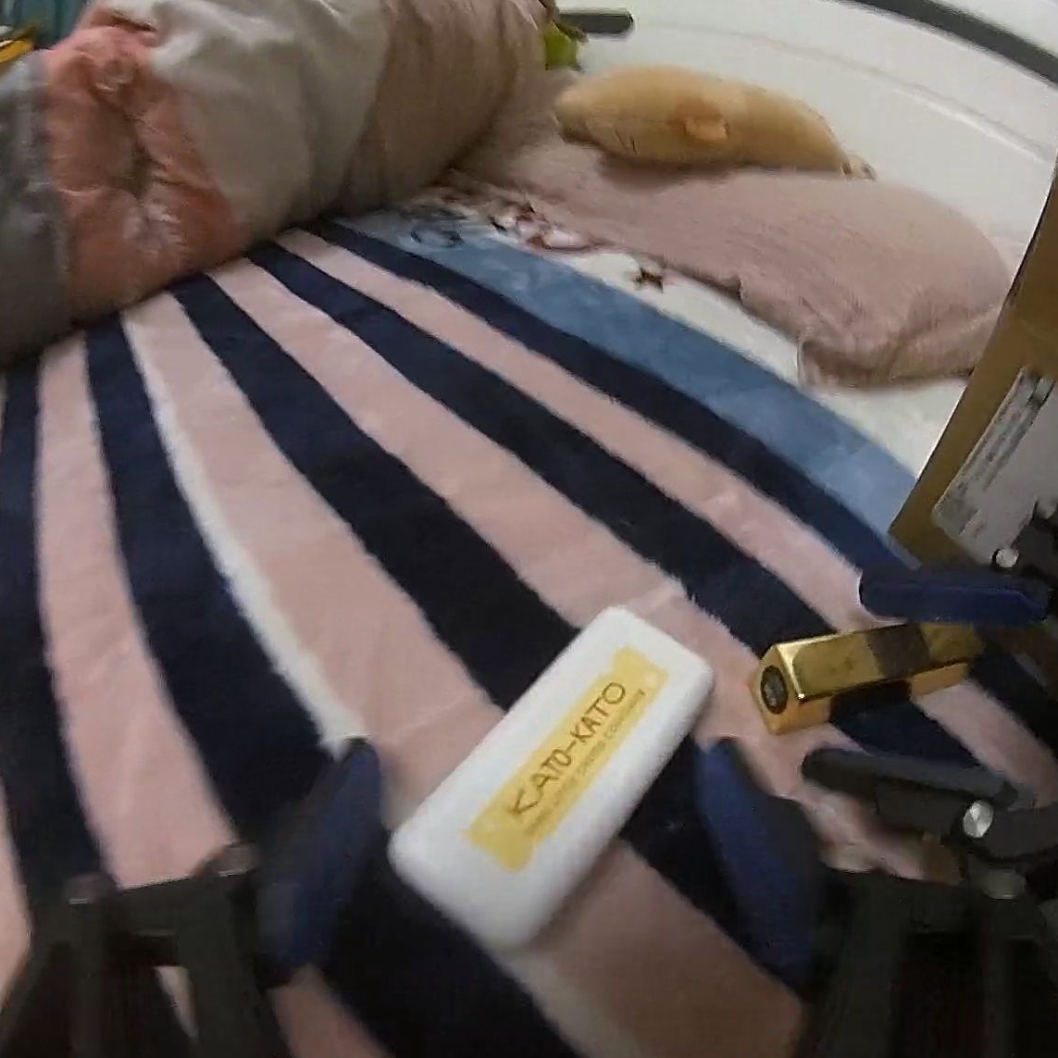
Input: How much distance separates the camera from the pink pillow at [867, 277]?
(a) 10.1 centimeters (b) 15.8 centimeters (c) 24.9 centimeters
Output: c
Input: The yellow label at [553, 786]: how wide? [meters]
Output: 0.013 meters
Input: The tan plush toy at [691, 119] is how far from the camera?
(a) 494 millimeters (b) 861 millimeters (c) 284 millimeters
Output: c
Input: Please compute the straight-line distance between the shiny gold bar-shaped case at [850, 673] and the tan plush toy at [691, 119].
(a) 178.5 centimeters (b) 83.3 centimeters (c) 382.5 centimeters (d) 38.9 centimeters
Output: d
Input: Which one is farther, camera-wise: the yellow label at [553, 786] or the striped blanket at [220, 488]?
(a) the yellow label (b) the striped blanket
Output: b
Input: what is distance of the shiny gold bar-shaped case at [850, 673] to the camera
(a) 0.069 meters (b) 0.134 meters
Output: b
